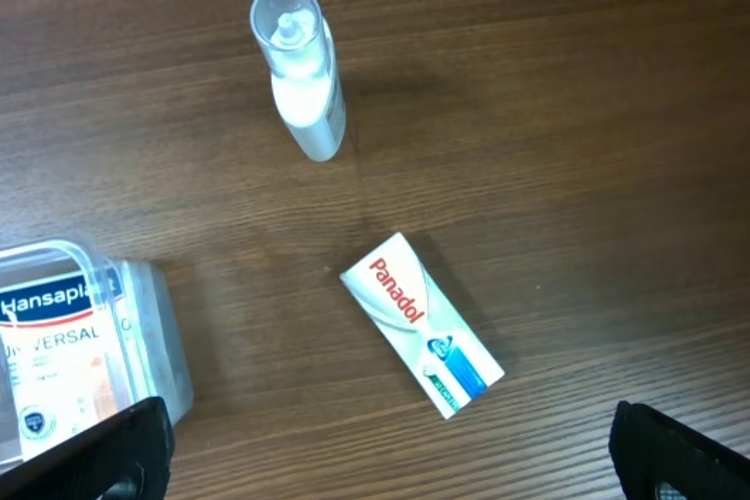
Input: What would the Panadol box measure tip to tip, in centimetres? Number only.
Output: 11.9
Input: Is the breadth of the Panadol box smaller than 3 cm?
Output: no
Input: So how far away from us is the Panadol box in this picture, in centimetres? Number only.
Output: 30.1
